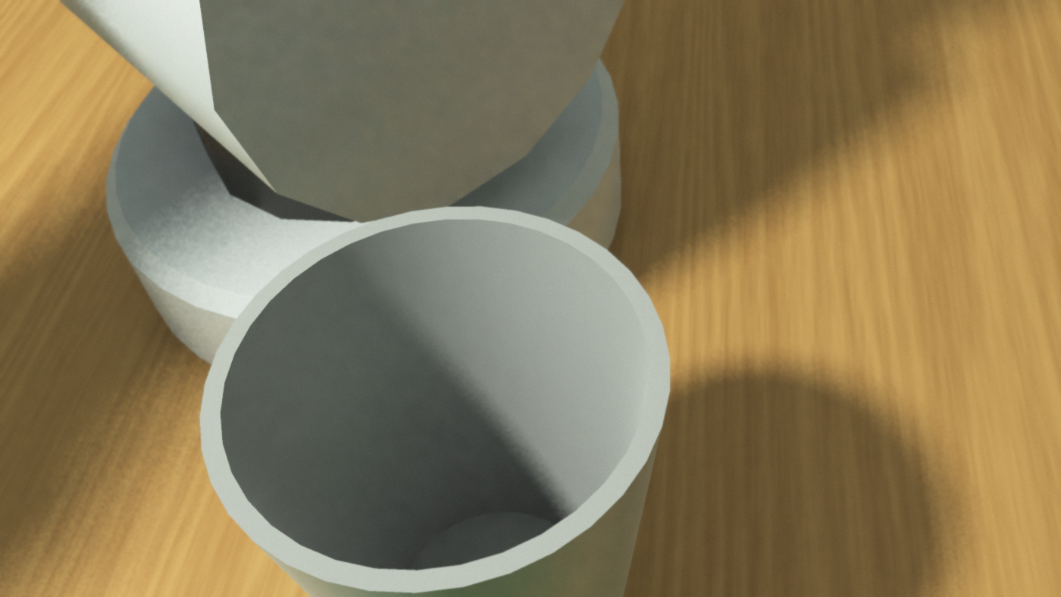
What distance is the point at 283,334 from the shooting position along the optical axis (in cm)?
16.6

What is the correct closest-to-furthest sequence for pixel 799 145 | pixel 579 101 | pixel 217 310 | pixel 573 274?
pixel 573 274
pixel 217 310
pixel 579 101
pixel 799 145

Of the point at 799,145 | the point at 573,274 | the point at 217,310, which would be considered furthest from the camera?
the point at 799,145

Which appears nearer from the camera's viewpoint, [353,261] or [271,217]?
[353,261]

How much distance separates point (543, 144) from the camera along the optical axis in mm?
255

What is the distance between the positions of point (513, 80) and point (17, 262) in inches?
6.68

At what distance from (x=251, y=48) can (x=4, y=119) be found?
0.718 ft

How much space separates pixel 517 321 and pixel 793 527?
82 millimetres

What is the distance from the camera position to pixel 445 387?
0.196 meters

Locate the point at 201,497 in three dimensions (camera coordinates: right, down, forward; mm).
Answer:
(-77, 47, 238)

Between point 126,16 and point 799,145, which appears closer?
point 126,16

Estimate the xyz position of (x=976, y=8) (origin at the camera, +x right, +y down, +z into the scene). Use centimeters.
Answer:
(14.6, -9.5, 33.2)

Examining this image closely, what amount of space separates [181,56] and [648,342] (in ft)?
0.306

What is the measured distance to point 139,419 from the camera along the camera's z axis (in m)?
0.255

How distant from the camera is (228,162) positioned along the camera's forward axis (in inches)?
9.52

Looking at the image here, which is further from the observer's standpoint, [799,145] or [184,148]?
[799,145]

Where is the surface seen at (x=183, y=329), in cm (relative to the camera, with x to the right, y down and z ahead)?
(-8.6, 0.8, 25.3)

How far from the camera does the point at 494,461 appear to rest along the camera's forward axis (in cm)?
21.2

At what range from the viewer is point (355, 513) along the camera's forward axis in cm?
19.3

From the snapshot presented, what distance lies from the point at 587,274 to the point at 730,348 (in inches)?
3.86

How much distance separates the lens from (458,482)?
21.4 centimetres

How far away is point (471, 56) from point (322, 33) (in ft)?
0.122

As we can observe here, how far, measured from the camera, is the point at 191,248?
24.3cm
